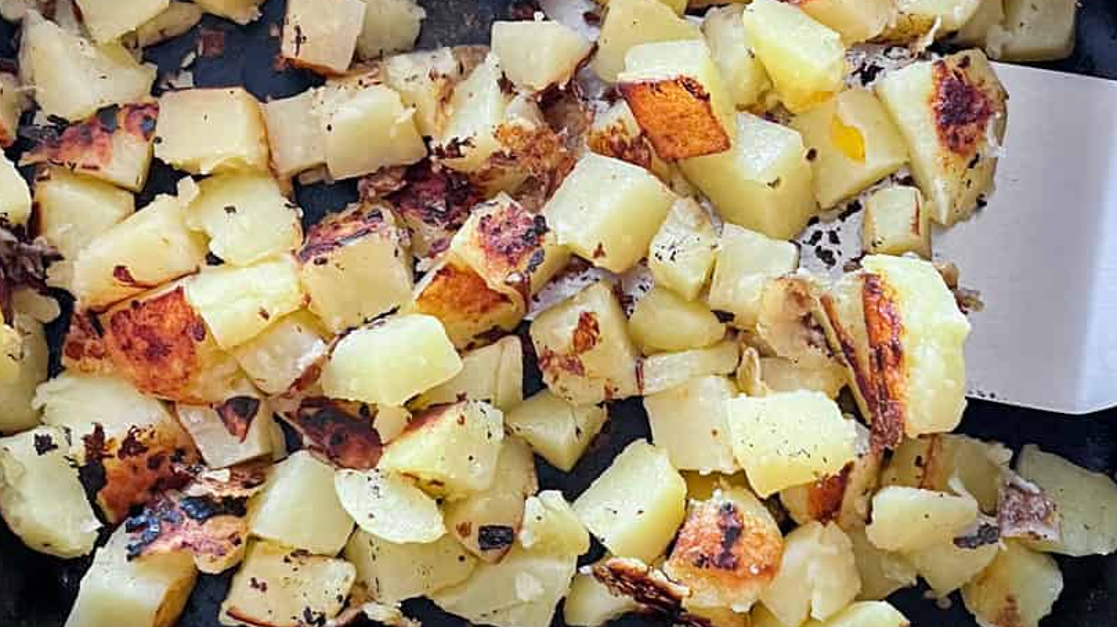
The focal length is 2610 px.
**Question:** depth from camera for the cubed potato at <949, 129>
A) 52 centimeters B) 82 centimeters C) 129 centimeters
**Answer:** A) 52 centimeters

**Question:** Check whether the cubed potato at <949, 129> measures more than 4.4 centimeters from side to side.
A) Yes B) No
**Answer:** B) No

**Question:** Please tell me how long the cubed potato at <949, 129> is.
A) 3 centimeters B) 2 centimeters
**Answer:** A) 3 centimeters

